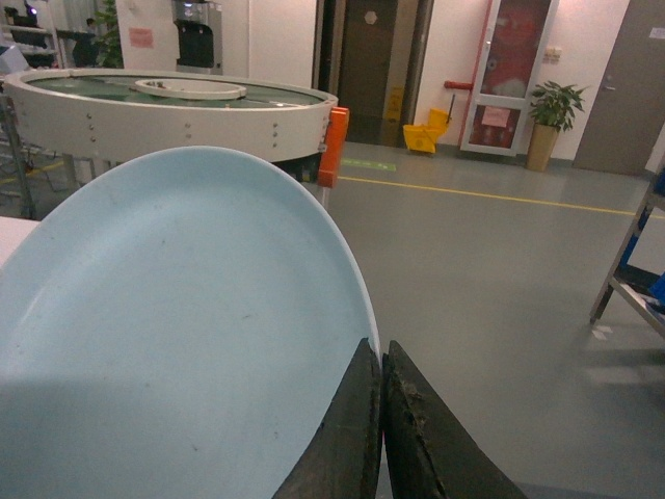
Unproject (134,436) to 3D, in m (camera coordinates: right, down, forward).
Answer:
(-0.068, 0.059, 0.139)

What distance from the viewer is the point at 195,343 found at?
0.479 ft

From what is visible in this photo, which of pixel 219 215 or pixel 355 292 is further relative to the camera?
pixel 219 215

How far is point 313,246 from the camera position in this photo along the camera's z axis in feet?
0.451

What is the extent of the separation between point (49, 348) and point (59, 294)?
0.022 meters

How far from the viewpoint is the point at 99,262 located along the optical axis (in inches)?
6.89

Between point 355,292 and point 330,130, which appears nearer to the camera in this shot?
point 355,292

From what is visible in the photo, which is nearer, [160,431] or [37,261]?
[160,431]

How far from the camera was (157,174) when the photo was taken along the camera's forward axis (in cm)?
16.7

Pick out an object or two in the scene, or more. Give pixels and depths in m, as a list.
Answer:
- blue tray (177, 334): 0.151 m

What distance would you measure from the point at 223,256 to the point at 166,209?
37 millimetres

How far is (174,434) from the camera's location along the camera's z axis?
0.134 m

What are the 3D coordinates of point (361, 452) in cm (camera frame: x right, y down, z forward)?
(0.4, 3.1, 6.6)

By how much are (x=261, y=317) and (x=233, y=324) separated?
11mm

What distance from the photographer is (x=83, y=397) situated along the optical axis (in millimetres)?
154

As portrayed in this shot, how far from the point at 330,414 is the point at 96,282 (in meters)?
0.142

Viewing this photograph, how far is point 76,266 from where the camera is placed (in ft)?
0.575

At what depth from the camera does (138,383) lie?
149 millimetres
